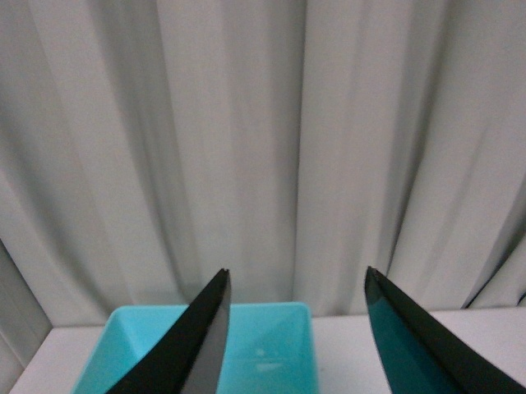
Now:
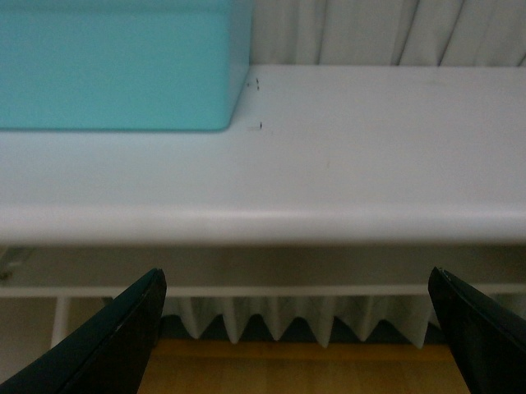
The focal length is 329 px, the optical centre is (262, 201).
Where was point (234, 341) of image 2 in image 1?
out of view
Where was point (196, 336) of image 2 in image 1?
out of view
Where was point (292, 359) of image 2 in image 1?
out of view
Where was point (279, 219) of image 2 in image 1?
out of view
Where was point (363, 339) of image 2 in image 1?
out of view
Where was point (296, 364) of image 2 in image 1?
out of view
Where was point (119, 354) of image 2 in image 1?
on the gripper
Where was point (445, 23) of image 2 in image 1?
out of view
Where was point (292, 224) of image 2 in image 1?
out of view
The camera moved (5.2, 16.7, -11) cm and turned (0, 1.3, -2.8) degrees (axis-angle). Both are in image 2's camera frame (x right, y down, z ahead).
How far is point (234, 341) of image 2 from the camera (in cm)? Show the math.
In image 1: out of view, so can't triangulate
Depth ≈ 87.5 cm
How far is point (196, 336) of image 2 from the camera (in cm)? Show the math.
In image 1: out of view, so can't triangulate
Depth ≈ 87.5 cm
